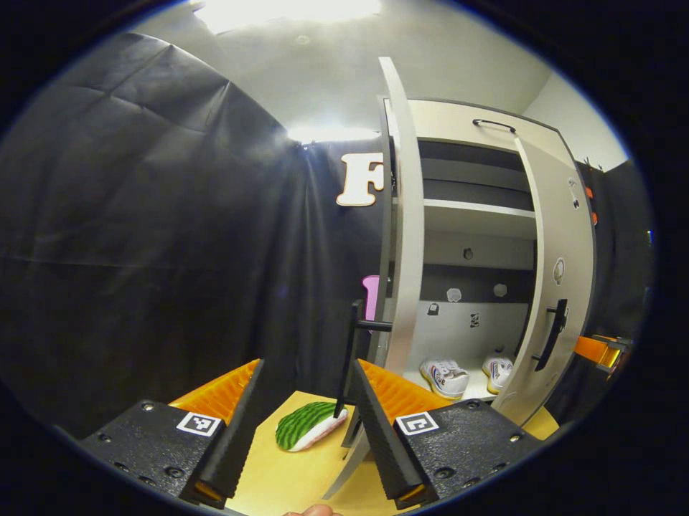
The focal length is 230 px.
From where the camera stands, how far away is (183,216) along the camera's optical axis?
42.6cm

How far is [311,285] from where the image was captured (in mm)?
940

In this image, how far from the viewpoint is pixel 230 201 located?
0.586 meters

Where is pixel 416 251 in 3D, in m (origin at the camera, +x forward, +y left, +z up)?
(0.149, -0.049, 0.005)

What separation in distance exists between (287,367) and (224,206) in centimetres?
76.6

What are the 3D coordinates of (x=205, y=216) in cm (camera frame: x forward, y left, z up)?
(49.8, 34.9, 12.3)

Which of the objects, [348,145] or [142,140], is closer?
[142,140]

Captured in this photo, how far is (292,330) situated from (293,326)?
2.3 centimetres

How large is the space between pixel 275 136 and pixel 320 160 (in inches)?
11.34

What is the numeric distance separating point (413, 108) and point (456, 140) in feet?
0.440

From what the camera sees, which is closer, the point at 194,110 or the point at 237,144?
the point at 194,110

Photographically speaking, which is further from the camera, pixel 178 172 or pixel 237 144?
pixel 237 144

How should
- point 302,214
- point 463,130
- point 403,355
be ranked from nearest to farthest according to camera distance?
1. point 403,355
2. point 463,130
3. point 302,214

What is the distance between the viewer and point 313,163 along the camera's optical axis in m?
1.037

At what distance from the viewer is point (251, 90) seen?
613 mm

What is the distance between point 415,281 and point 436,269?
53.7 centimetres

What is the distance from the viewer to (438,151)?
45.2 centimetres

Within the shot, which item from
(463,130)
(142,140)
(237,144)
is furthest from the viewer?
(237,144)

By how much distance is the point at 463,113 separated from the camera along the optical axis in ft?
1.258

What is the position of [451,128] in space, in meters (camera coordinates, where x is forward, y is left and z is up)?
(0.388, -0.247, 0.316)

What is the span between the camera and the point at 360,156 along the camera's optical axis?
3.192 ft

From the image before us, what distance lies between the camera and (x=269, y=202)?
2.594ft
